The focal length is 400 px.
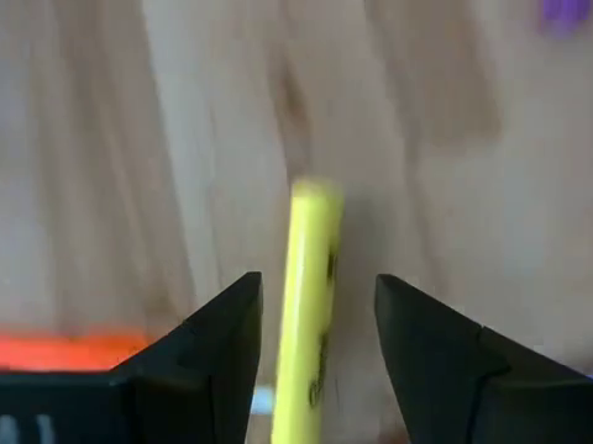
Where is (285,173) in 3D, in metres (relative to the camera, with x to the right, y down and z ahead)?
(-0.004, -0.019, 0.156)

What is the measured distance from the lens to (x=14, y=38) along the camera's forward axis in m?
0.160

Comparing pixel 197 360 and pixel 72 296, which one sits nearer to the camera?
pixel 197 360

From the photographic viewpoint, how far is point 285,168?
0.157 m

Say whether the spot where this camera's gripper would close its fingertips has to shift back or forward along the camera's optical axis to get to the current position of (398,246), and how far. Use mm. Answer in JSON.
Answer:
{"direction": "forward", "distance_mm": 45}

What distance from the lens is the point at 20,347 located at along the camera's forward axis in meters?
0.142

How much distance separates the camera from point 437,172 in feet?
0.514

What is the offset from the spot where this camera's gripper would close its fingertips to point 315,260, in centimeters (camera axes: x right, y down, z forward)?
(-0.2, -0.7, 2.9)

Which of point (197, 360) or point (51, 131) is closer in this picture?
point (197, 360)

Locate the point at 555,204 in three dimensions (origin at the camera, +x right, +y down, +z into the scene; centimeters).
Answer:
(10.0, -0.7, 15.6)

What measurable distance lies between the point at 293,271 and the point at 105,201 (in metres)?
0.079

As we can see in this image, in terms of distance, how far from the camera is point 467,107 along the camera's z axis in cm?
15.9

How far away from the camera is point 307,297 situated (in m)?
0.138

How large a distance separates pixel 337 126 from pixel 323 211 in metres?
0.040

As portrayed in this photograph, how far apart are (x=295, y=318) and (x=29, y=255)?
107 mm

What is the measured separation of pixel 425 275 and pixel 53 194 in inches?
5.85

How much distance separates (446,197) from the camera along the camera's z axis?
0.512 feet

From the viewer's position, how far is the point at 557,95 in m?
0.159

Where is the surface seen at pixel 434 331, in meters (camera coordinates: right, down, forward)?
(0.026, 0.020, 0.074)

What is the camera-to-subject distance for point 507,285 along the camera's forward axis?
153 mm

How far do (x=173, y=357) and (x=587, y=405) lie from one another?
0.053m

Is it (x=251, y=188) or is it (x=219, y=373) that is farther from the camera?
(x=251, y=188)

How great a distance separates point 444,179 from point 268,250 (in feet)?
0.241

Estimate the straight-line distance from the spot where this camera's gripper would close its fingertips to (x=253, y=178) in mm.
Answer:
65

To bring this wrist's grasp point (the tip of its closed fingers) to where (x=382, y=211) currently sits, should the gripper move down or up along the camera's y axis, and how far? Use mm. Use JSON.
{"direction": "up", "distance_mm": 24}
